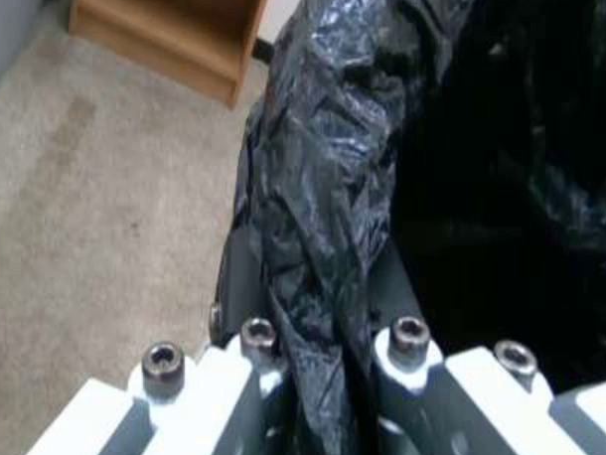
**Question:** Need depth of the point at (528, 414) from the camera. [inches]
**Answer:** roughly 3.0 inches

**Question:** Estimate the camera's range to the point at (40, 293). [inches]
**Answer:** roughly 22.9 inches

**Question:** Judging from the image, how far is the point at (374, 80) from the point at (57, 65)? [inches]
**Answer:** roughly 37.9 inches

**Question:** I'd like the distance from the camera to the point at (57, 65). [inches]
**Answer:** roughly 36.0 inches

